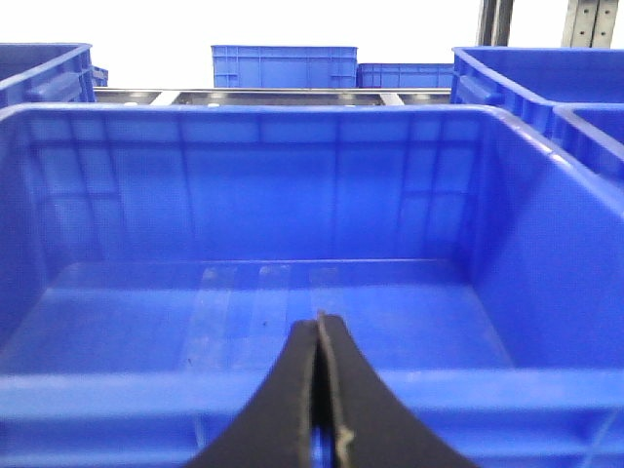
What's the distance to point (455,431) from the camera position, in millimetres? 169 mm
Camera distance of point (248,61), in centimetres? 111.3 cm
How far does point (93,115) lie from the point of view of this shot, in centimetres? 39.4 cm
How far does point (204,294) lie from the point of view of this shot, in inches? 16.7 in
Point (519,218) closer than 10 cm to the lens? nope
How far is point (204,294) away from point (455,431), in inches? 11.6 in
